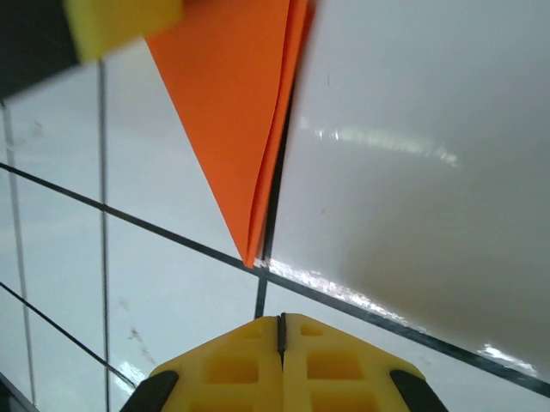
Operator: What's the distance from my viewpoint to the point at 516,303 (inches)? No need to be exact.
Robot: 3 inches
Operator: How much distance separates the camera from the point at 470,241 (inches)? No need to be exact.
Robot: 4 inches
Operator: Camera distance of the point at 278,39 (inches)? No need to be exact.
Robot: 4 inches
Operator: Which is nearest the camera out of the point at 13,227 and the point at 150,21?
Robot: the point at 150,21
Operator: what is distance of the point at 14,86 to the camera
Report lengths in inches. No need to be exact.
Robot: 3 inches
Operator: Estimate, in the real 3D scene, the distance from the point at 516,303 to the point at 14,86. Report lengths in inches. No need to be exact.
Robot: 5 inches
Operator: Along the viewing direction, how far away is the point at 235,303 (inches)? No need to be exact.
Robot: 5 inches
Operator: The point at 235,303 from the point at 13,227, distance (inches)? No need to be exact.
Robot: 8 inches
